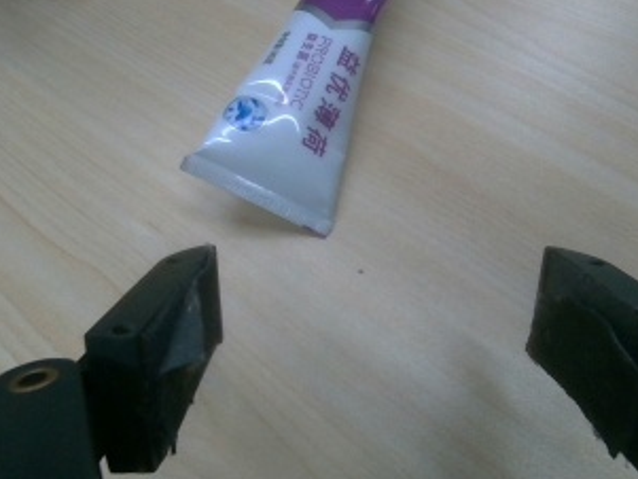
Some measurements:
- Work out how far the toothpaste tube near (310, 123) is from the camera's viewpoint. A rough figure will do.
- Somewhere near 138 mm.
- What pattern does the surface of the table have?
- It has a light wood grain with fine streaks running across it.
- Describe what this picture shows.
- A white and purple tube with printed writing lies on a pale wooden surface, with the two dark jaws of a gripper at the lower left and right.
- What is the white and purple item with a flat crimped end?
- A toothpaste tube
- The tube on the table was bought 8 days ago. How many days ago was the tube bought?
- 8 days ago
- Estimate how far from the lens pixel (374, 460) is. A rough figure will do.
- 113 mm, roughly.
